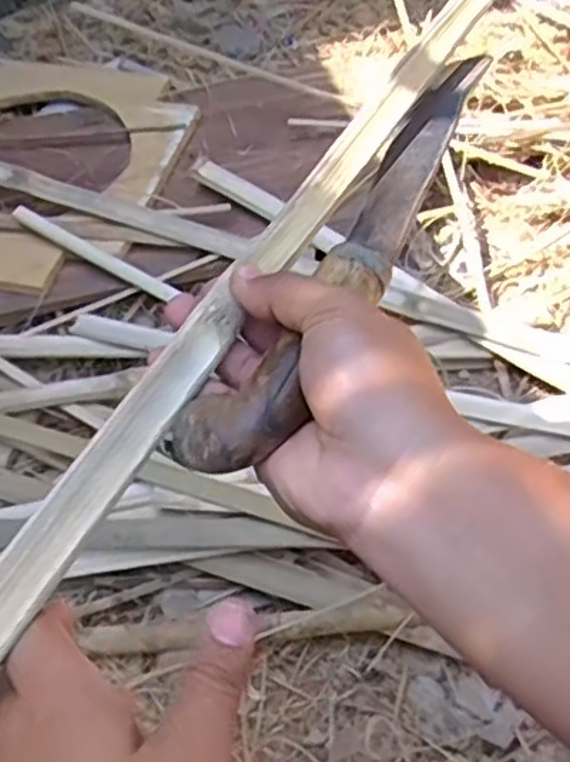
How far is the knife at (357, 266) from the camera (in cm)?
39.9
